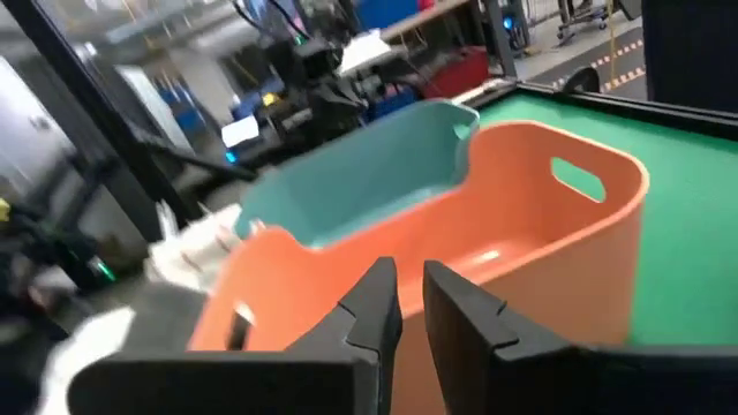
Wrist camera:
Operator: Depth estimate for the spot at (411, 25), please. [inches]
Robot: It's roughly 101.0 inches from the lens.
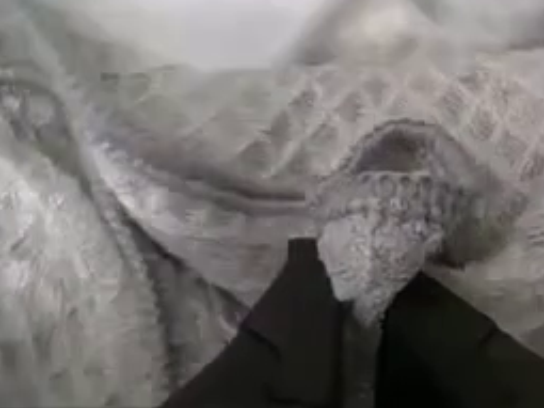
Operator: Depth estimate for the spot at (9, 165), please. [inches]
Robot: It's roughly 4.3 inches from the lens.
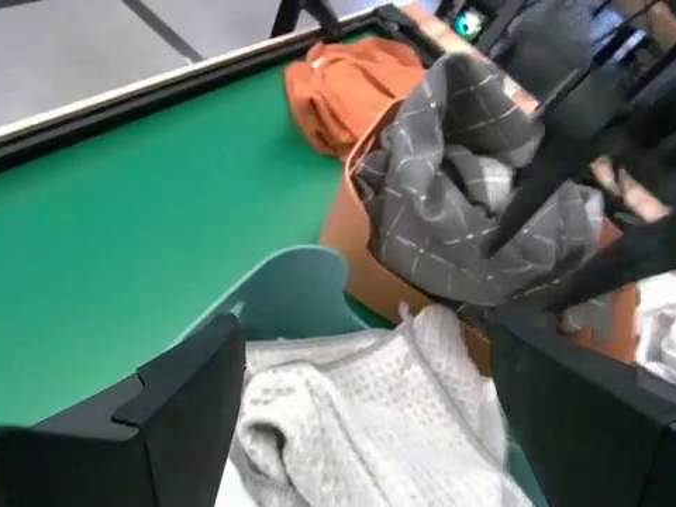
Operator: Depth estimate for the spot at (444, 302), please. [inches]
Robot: It's roughly 14.1 inches from the lens.
